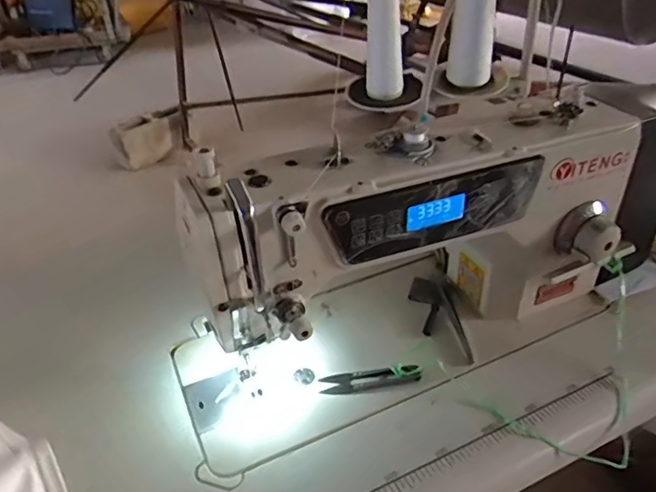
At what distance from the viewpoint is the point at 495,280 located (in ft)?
1.794

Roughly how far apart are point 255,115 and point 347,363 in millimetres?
1528

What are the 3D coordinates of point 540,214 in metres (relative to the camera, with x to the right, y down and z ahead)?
(0.195, -0.029, 0.499)

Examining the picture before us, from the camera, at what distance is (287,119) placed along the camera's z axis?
1896 mm

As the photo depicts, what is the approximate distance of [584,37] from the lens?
4.614ft

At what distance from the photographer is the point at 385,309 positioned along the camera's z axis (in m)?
0.630

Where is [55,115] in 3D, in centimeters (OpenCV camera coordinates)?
(-101.4, -48.4, 210.4)

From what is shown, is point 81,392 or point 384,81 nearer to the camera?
point 384,81

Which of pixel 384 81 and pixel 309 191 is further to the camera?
pixel 384 81

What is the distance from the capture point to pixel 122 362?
7.348ft

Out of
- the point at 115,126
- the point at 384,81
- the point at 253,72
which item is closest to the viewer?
the point at 384,81

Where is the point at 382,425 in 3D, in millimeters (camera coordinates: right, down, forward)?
(50, 164, 504)

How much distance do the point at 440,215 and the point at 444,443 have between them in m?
0.203

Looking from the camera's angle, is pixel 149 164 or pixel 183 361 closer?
pixel 183 361

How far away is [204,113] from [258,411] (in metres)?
1.710

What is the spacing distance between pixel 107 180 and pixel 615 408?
199.6 centimetres

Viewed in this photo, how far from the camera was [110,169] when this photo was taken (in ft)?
6.924

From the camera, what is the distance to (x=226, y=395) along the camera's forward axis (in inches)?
21.00

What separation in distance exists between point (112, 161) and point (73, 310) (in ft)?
1.985

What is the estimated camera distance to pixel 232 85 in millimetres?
1900

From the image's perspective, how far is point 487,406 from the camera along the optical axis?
0.495 meters

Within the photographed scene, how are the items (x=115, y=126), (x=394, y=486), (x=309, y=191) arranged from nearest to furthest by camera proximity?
1. (x=309, y=191)
2. (x=394, y=486)
3. (x=115, y=126)

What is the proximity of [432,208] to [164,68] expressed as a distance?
5.703ft
